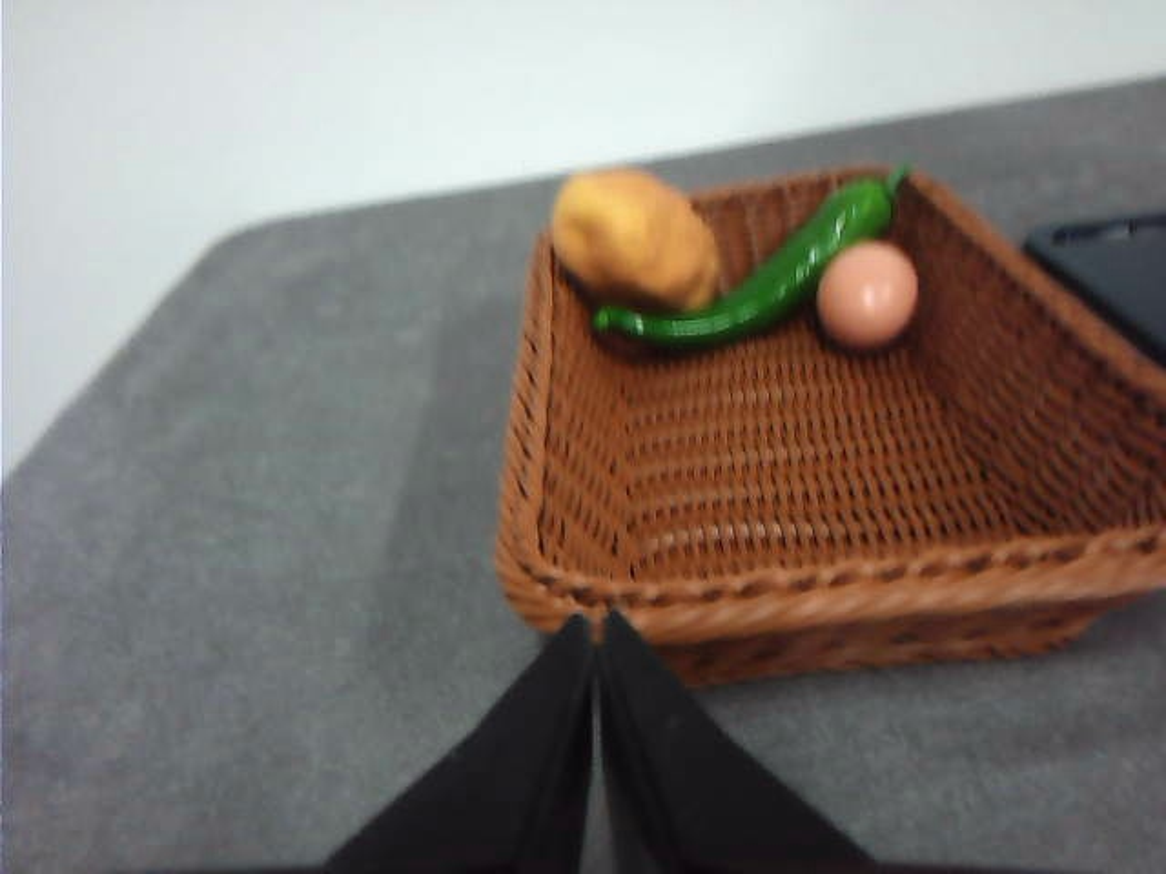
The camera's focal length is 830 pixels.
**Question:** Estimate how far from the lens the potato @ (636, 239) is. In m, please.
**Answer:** 0.354 m, roughly.

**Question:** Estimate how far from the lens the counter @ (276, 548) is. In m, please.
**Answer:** 0.336 m, roughly.

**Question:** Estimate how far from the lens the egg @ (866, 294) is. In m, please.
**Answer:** 0.351 m, roughly.

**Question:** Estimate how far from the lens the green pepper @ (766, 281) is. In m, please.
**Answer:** 0.388 m, roughly.

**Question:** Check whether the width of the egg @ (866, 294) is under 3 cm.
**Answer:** No

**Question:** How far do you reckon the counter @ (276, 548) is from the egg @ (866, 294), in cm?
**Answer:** About 26.6 cm apart.

